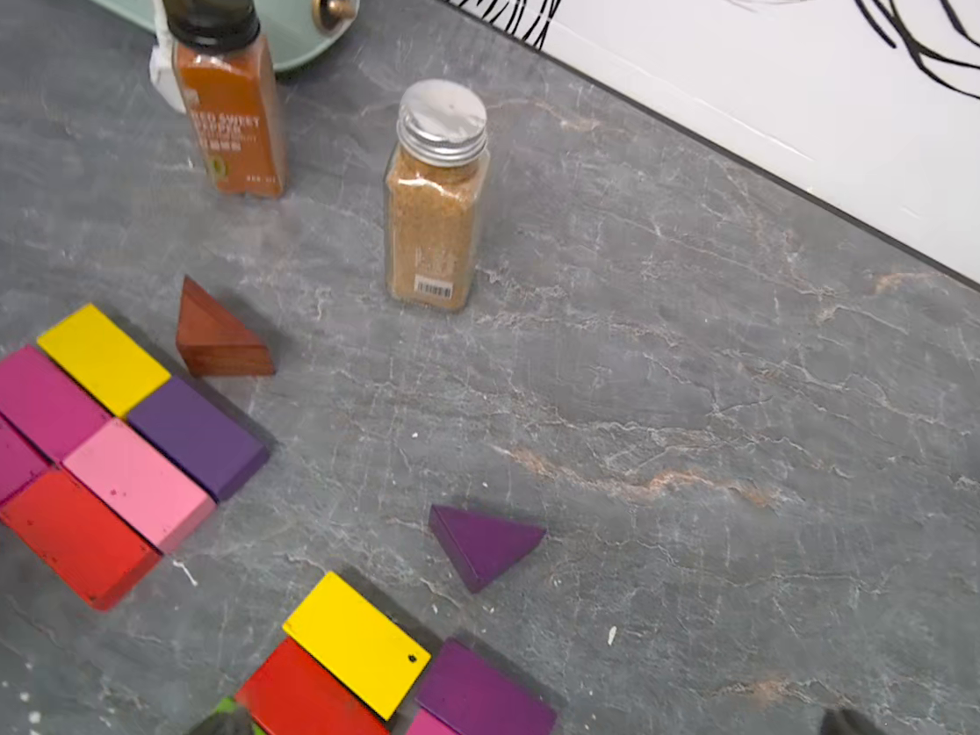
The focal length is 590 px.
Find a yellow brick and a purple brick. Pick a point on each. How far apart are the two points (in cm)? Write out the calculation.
Yellow brick: pixel (89, 346), depth ≈ 29.7 cm
Purple brick: pixel (176, 419), depth ≈ 29.0 cm
Difference in the image plane ≈ 5.9 cm
Depth difference = 29.7 - 29.0 = 0.7 cm
Straight-line distance = √(difference in the image plane² + depth difference²) = √(5.9² + 0.7²) = 5.9 cm
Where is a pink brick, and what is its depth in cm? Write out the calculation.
Position in the image: (111, 463)
Opposite edges: (88, 438), (192, 531)
Size in pixels = √((192 - 88)² + (531 - 438)²) = 140 px
Physical size ≈ 6.5 cm
Depth = focal length · physical size / size in pixels = 590 · 6.5 / 140 = 27.4 cm
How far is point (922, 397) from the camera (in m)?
0.422
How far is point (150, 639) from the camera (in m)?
0.259
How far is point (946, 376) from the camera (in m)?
0.437
